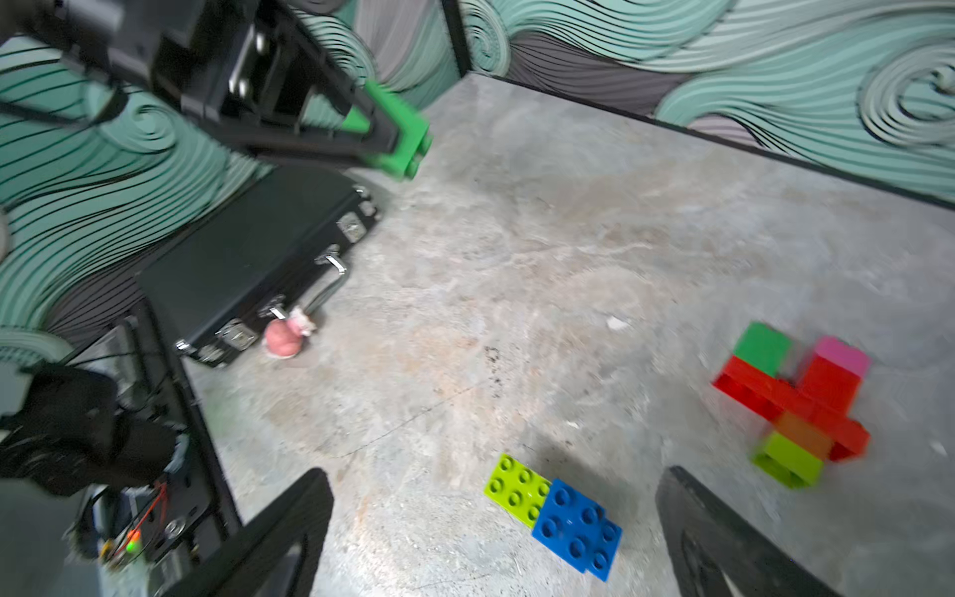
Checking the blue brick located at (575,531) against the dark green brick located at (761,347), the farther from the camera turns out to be the dark green brick.
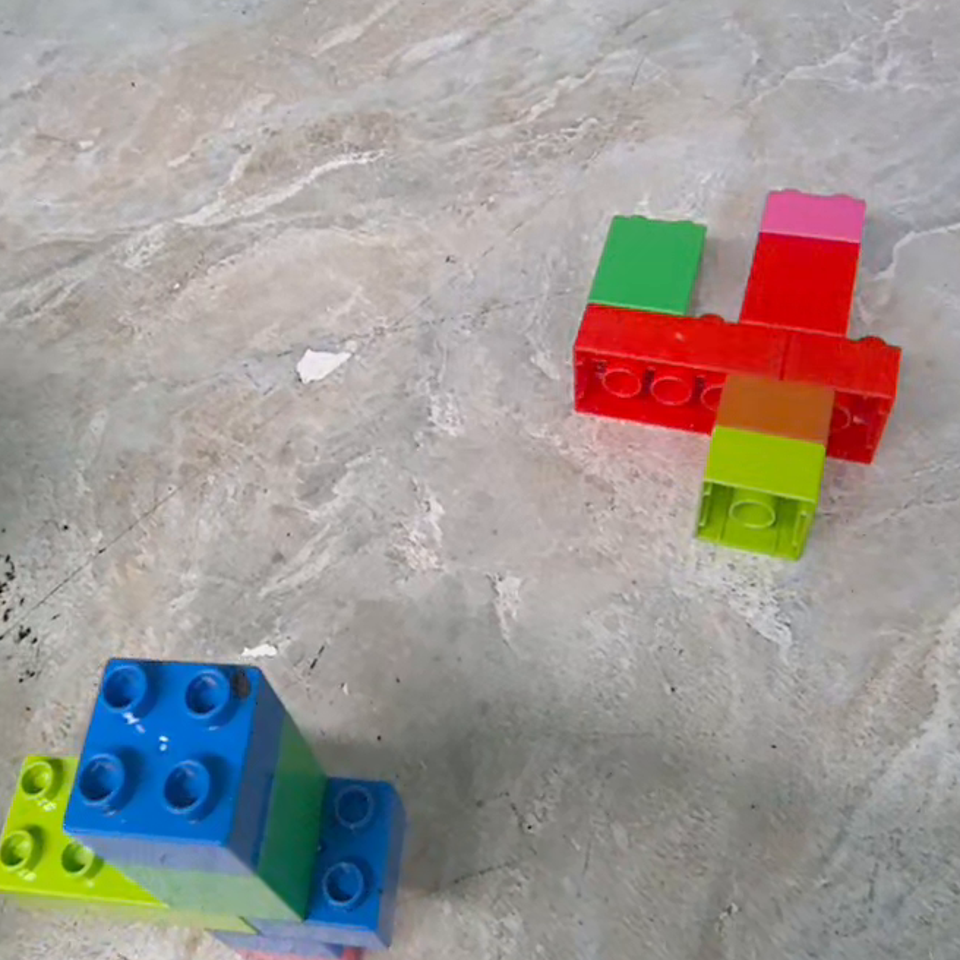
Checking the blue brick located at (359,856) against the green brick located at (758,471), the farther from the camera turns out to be the green brick.
